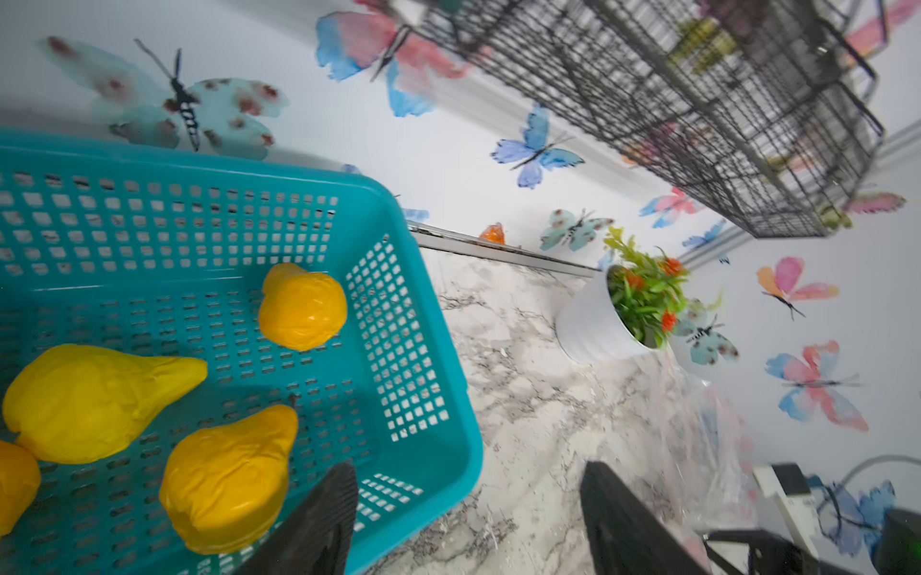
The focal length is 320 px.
To get the teal basket located at 145,238 more centred, should the arm rotate the camera a bit right?
(1) yes
(2) no
2
Which border of the frame, right or left, lies furthest from the yellow pear located at 88,396?
(1) left
(2) right
2
